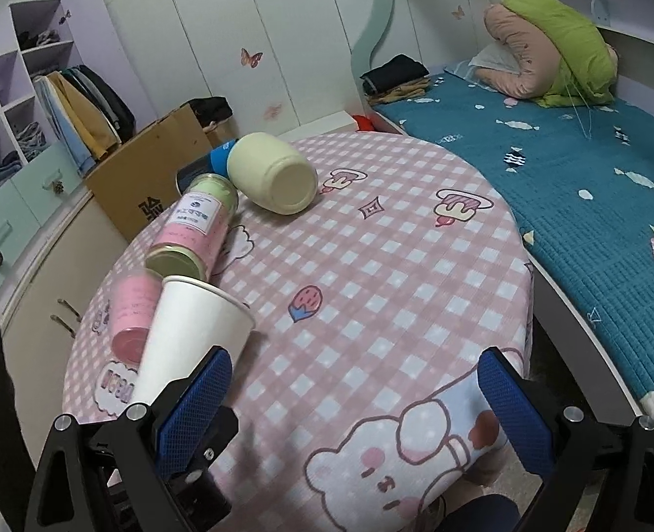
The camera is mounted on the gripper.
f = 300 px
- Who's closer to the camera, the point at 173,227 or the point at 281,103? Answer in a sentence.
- Of the point at 173,227 and the point at 281,103, the camera is closer to the point at 173,227.
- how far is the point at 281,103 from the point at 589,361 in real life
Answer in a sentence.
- The estimated distance from the point at 281,103 to the point at 589,361 is 1.69 meters.
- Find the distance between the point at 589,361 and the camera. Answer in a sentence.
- The point at 589,361 sits 0.36 meters from the camera.
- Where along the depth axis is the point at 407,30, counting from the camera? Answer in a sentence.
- The range from the camera to the point at 407,30 is 1.26 meters.
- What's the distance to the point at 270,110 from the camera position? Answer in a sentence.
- From the look of it, the point at 270,110 is 1.50 meters from the camera.
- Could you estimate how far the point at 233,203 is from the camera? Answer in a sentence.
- From the look of it, the point at 233,203 is 0.33 meters from the camera.
